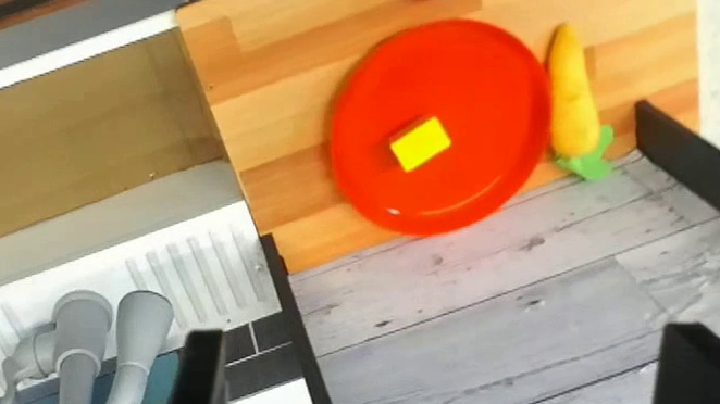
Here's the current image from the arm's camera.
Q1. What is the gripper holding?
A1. nothing

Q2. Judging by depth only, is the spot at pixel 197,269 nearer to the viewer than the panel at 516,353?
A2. No

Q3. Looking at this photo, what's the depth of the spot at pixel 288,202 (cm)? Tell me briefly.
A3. Roughly 65.8 cm.

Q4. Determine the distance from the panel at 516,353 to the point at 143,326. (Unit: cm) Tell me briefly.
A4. Just about 28.0 cm.

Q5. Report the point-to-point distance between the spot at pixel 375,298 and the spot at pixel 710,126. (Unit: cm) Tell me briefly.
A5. 91.0 cm or so.

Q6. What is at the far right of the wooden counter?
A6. a toy carrot with a green top

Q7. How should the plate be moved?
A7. Grip it by the rim and keep it level so the block on it doesn't slide off.

